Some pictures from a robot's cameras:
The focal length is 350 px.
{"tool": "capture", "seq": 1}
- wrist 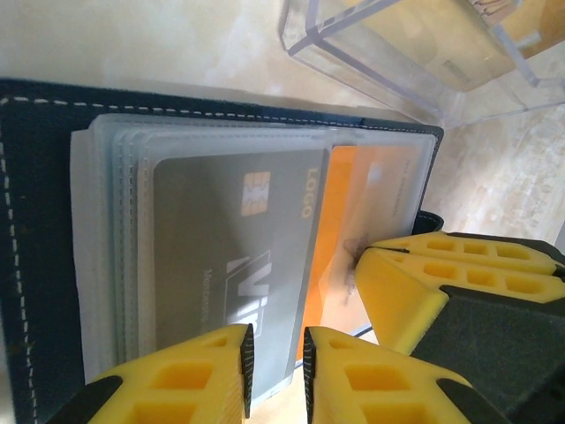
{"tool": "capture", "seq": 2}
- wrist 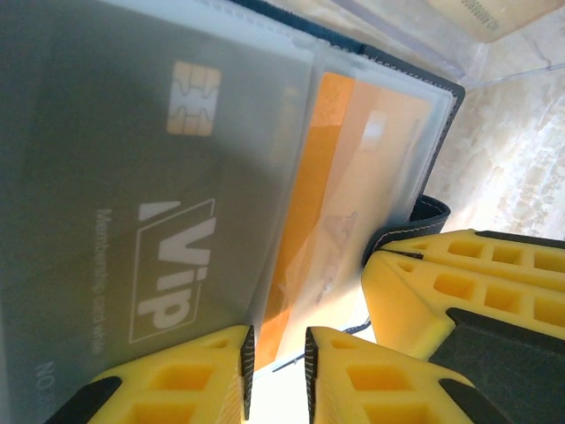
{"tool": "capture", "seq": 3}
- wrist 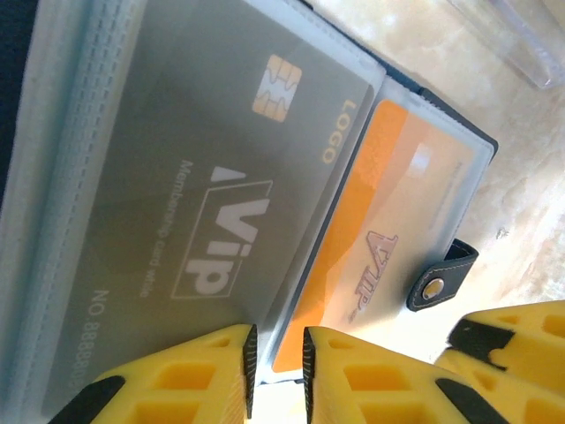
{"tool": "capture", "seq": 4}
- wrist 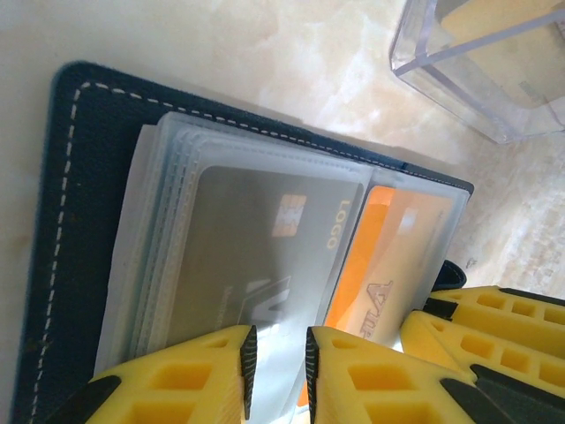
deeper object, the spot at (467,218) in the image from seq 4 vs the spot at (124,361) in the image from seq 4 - the spot at (467,218) in the image from seq 4
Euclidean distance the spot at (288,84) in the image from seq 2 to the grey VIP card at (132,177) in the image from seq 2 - 3.3 centimetres
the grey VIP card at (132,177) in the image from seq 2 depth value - 5.3 centimetres
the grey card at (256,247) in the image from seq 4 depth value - 8.1 centimetres
